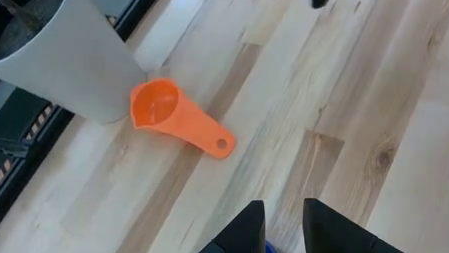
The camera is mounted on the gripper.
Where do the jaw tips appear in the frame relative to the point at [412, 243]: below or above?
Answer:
Above.
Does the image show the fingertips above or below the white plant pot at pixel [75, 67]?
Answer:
Below.
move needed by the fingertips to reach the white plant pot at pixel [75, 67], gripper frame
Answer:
Left: 193 millimetres, then up: 30 millimetres, then forward: 244 millimetres.
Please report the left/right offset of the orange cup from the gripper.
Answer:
Left: 114 millimetres.
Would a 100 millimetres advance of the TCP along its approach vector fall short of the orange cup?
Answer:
Yep.
